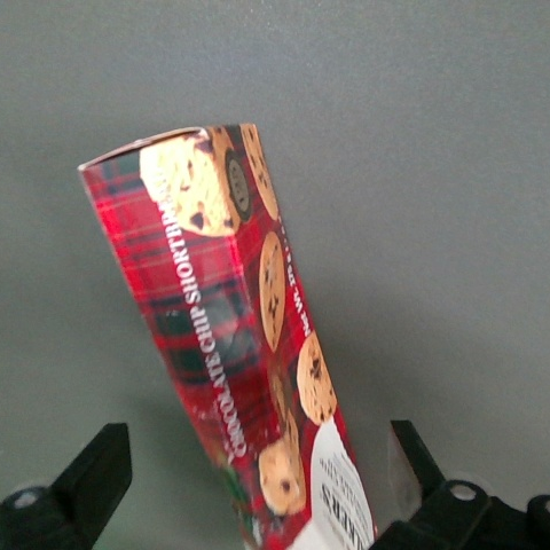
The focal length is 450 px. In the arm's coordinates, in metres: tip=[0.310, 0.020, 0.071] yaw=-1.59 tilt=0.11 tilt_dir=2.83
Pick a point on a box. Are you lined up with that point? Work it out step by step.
Box: pixel (218, 288)
Going straight down, the gripper lands at: (255, 423)
Offset right in the picture ≈ -0.007 m
Offset up in the picture ≈ 0.058 m
Picture right, in the arm's axes = (cos(yaw), sin(yaw)) = (cos(-1.59), sin(-1.59)) = (-0.019, -1.000)
Picture up, in the arm's axes = (-sin(yaw), cos(yaw)) = (1.000, -0.019)
Move = offset right × picture right + offset up × picture up = -0.007 × (-0.019, -1.000) + 0.058 × (1.000, -0.019) = (0.058, 0.006) m
New position = tip + move = (0.310, 0.020) + (0.058, 0.006) = (0.368, 0.026) m
Distance to move = √(0.058² + 0.006²) = 0.058 m
Lined up (within 0.02 m)? 0.058 ≥ 0.02, so no
